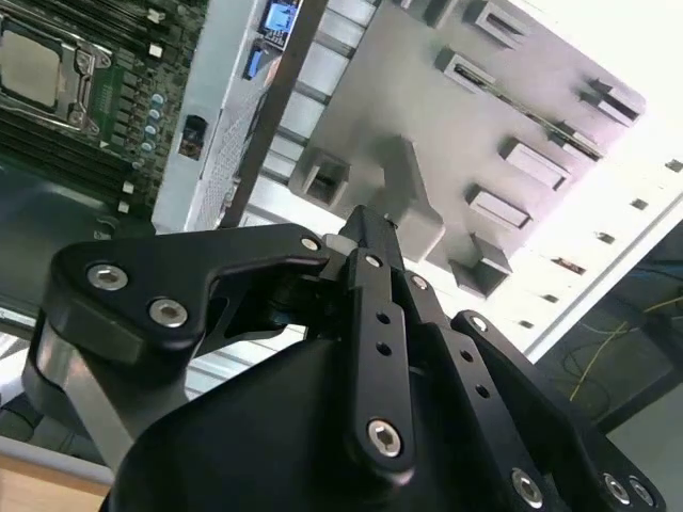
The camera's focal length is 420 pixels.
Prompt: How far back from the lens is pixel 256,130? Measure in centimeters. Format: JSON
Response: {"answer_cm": 33.6}

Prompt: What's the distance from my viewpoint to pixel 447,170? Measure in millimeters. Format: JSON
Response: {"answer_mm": 357}

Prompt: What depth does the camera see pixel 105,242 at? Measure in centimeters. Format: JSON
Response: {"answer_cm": 8.2}

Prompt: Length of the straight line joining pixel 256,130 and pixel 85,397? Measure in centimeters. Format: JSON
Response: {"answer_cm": 29.1}

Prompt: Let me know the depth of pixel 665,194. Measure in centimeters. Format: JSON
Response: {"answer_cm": 36.9}

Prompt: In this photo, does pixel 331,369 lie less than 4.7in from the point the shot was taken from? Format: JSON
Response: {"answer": true}

